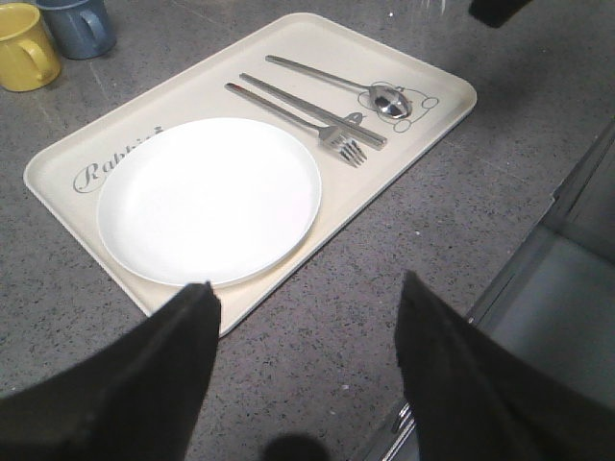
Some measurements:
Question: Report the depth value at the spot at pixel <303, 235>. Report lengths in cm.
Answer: The spot at pixel <303, 235> sits about 36.3 centimeters away.

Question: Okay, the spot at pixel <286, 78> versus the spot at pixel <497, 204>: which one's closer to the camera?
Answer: It looks like the spot at pixel <497, 204> is nearer.

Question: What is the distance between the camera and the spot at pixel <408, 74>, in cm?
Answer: 51.3 centimeters, roughly.

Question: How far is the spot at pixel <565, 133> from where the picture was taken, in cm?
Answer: It's about 44.5 centimeters away.

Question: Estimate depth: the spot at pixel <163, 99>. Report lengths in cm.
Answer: I'd say 50.4 centimeters.

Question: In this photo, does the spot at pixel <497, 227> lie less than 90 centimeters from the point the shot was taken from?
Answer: Yes.

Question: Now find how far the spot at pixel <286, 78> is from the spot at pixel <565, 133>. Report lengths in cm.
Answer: I'd say 28.5 centimeters.

